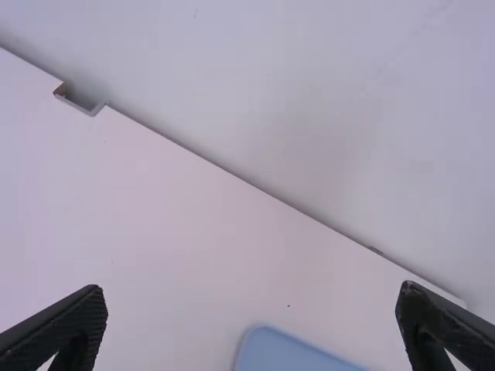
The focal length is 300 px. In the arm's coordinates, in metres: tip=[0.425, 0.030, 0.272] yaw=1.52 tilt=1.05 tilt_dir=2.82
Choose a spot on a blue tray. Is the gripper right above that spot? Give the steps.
Blue tray: at (268, 349)
Spot straight below the gripper: (134, 350)
Offset right in the picture ≈ 0.168 m
Offset up in the picture ≈ 0.004 m
Picture right, in the arm's axes = (cos(yaw), sin(yaw)) = (cos(1.52), sin(1.52)) = (0.051, 0.999)
Picture up, in the arm's axes = (-sin(yaw), cos(yaw)) = (-0.999, 0.051)
Move = offset right × picture right + offset up × picture up = 0.168 × (0.051, 0.999) + 0.004 × (-0.999, 0.051) = (0.005, 0.168) m
New position = tip + move = (0.425, 0.030) + (0.005, 0.168) = (0.430, 0.198) m
Distance to move = √(0.005² + 0.168²) = 0.168 m
Lined up (within 0.02 m)? 0.168 ≥ 0.02, so no
